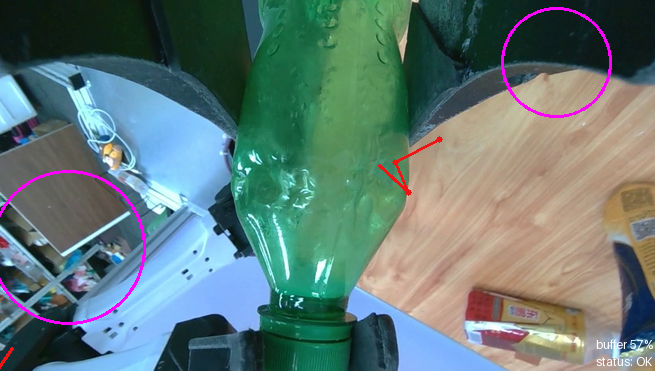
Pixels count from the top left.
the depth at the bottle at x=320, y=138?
approximately 3.7 inches
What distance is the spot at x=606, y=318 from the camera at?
approximately 16.7 inches
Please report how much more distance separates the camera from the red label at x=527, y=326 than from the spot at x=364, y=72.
approximately 13.0 inches
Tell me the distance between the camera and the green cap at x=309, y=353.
approximately 3.6 inches
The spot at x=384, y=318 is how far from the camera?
approximately 3.6 inches
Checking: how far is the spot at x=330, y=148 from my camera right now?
approximately 3.7 inches
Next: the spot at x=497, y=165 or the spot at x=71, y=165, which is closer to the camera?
the spot at x=497, y=165
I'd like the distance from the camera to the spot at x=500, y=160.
approximately 14.1 inches
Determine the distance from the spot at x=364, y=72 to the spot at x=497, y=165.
approximately 12.5 inches
